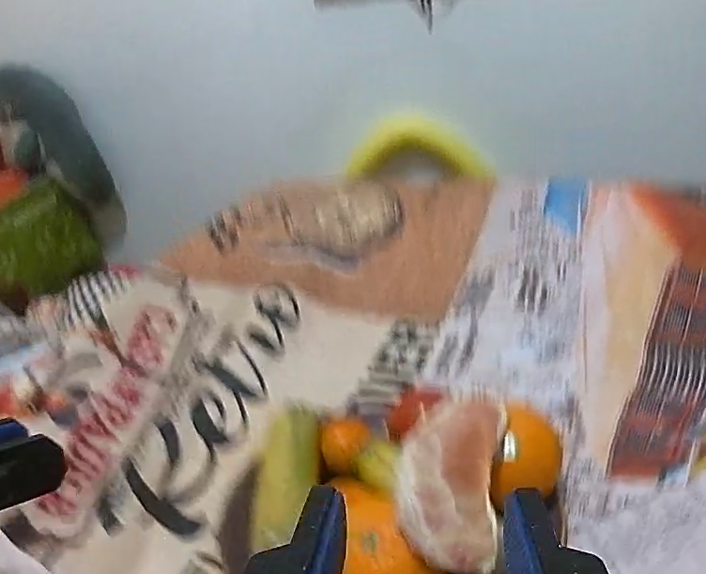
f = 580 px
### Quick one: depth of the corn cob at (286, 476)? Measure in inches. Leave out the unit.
12.1

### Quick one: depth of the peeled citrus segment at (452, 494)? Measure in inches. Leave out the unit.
9.6

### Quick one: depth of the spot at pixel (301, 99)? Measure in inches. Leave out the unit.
54.9

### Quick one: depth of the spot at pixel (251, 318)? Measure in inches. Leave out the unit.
20.8

